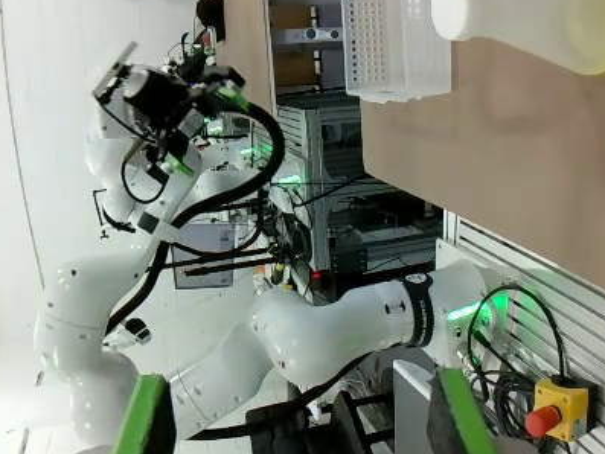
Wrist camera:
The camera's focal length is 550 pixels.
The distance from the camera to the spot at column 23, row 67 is 328 centimetres.
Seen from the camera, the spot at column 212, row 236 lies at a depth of 274 centimetres.
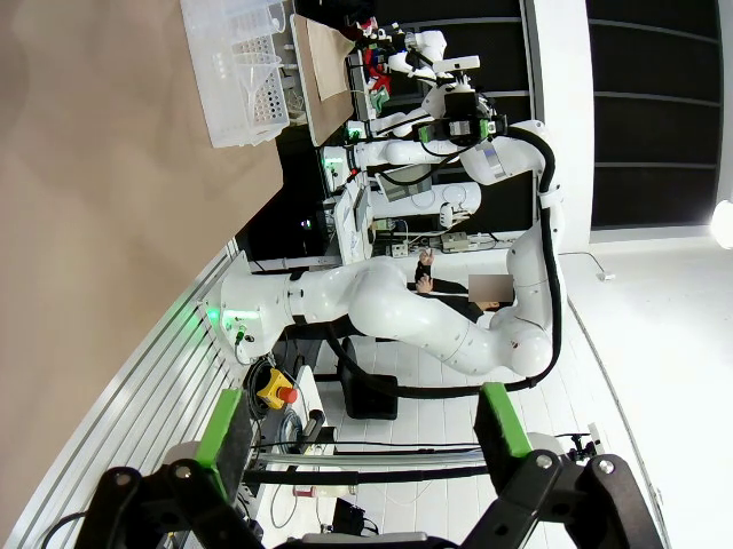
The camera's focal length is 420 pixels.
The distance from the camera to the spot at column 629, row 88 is 374 centimetres.
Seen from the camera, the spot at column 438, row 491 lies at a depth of 232 centimetres.
